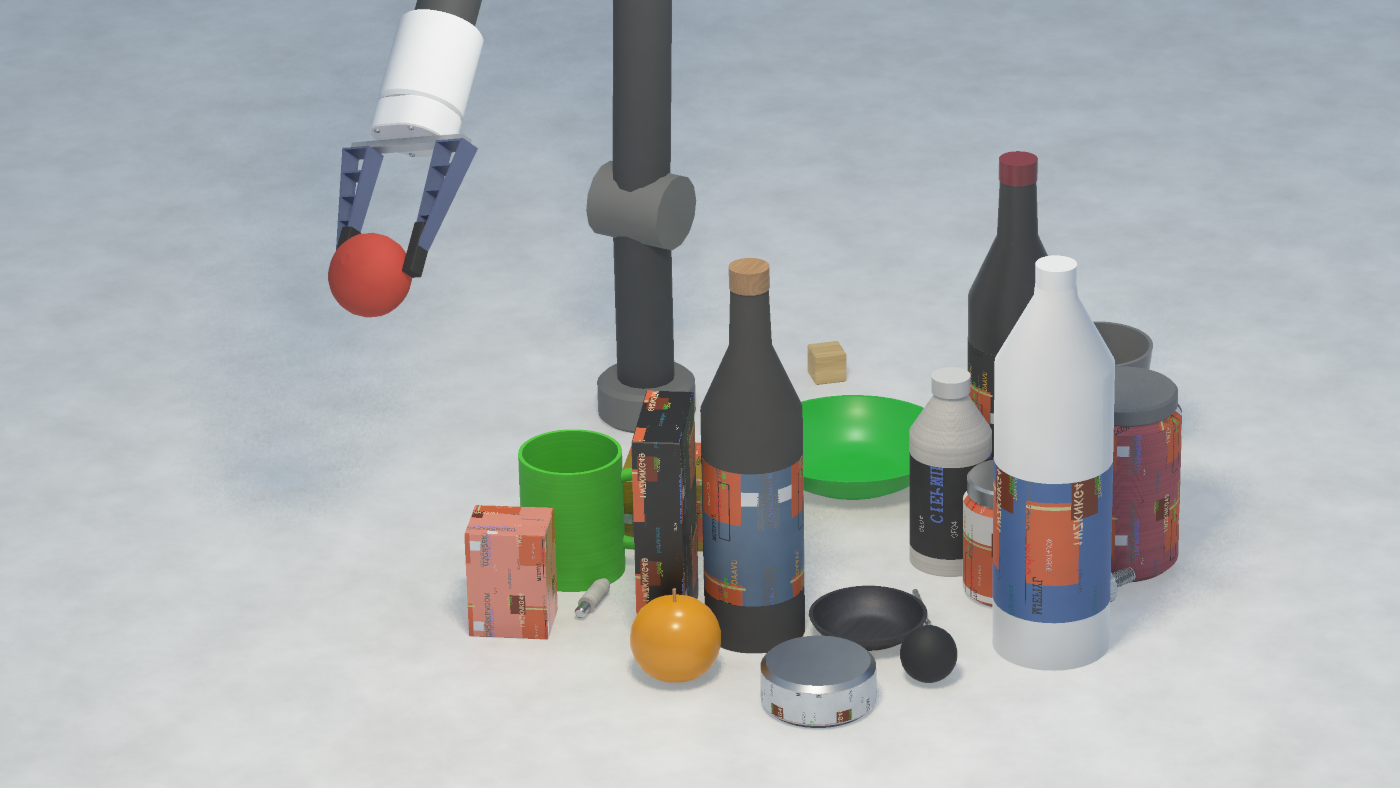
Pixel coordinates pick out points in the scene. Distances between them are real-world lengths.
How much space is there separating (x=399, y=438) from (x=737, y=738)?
58.0 cm

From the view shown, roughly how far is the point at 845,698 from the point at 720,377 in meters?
0.255

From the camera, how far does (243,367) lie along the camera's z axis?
394.5 cm

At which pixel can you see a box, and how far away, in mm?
(511, 572), 3470 mm

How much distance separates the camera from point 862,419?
378.0cm

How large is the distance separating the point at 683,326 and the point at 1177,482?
2.007 feet

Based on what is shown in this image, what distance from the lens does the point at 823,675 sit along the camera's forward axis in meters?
3.359

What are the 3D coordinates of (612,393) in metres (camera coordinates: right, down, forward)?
(-0.072, 0.000, 3.807)

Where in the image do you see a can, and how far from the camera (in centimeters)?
(818, 681), 335.1 centimeters

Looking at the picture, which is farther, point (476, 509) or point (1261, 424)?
point (1261, 424)

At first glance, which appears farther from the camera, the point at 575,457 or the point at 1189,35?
the point at 1189,35

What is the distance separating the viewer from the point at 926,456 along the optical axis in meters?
3.534

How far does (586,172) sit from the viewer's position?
4324 mm

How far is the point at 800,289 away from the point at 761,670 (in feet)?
2.479

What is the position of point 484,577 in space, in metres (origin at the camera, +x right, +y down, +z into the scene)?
(-0.162, 0.138, 3.474)

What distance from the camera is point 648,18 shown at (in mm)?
3679

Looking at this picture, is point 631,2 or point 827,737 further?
point 631,2

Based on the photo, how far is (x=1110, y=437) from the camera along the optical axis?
11.085ft

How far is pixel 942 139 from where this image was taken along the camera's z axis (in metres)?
4.380
